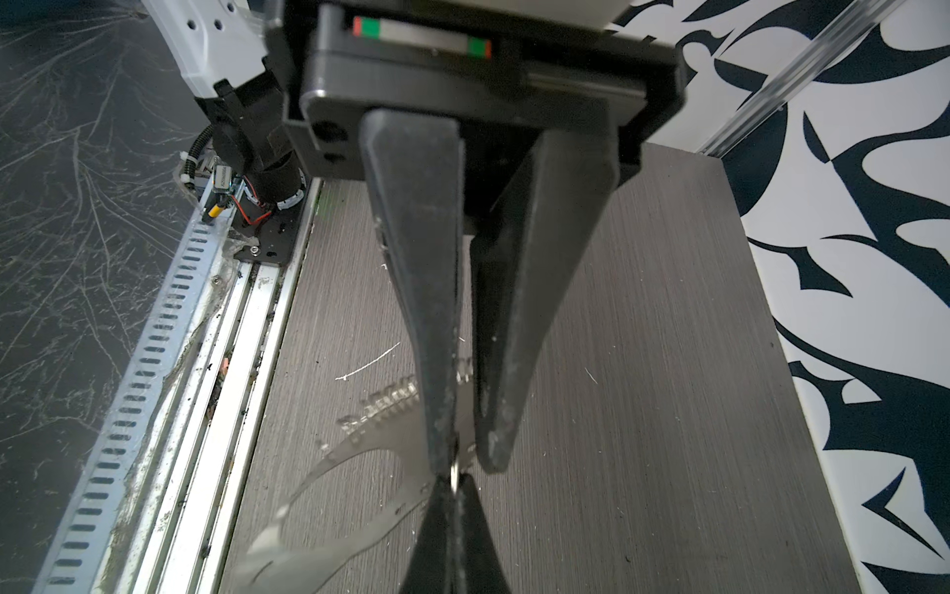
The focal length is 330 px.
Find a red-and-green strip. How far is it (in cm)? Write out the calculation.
Pixel: (421, 36)
Edges: (353, 24), (491, 48)
Span in the image = sqrt((491 - 353)**2 + (48 - 24)**2) = 140 px
True span ~ 2.9 cm
Depth = focal length * true span / span in the image = 330 * 2.9 / 140 = 6.8 cm
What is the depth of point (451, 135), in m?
0.069
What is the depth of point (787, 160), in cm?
56.7
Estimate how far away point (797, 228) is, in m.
0.540
